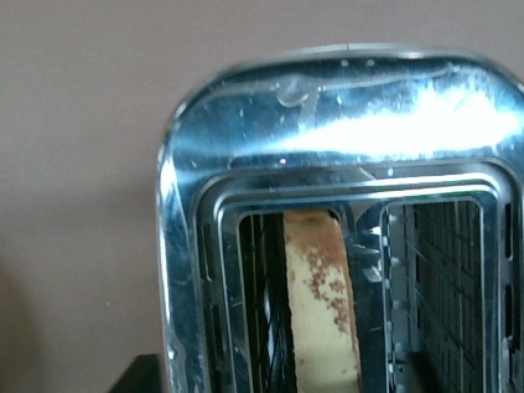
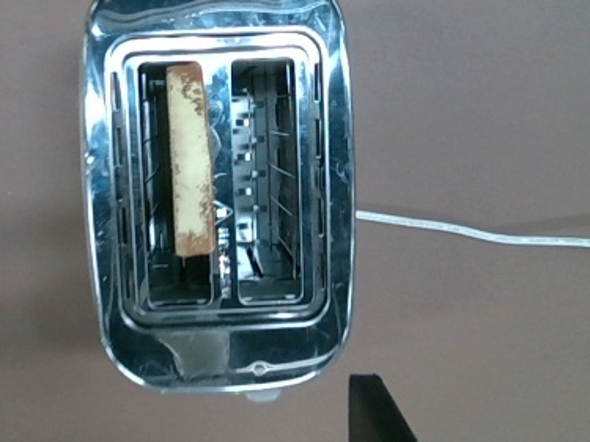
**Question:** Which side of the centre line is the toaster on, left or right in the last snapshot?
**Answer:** Left.

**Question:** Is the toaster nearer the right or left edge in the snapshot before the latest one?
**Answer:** Right.

